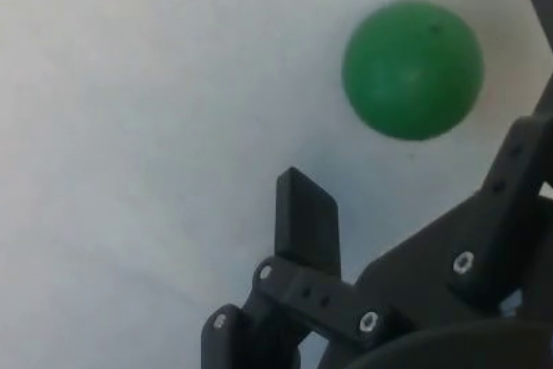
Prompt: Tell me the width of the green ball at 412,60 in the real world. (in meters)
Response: Approx. 0.042 meters.

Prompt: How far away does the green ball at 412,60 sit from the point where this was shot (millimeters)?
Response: Approx. 244 millimeters.

